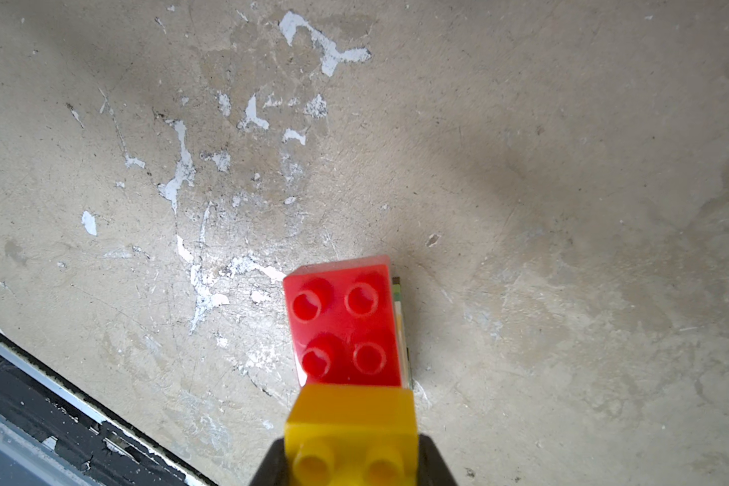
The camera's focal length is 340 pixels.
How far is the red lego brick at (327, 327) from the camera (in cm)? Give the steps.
Physical size ≈ 3.2 cm
Edge pixels: (291, 331), (394, 320)
Size in pixels = √((394 - 291)² + (331 - 320)²) = 104 px
Depth = focal length · physical size / size in pixels = 340 · 3.2 / 104 = 10.5 cm
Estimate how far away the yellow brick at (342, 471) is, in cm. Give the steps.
Physical size ≈ 2.9 cm
Edge pixels: (289, 470), (415, 473)
Size in pixels = √((415 - 289)² + (473 - 470)²) = 126 px
Depth = focal length · physical size / size in pixels = 340 · 2.9 / 126 = 7.8 cm
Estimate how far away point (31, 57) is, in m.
0.243
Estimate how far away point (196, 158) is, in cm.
23.8
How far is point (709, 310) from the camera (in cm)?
20.9
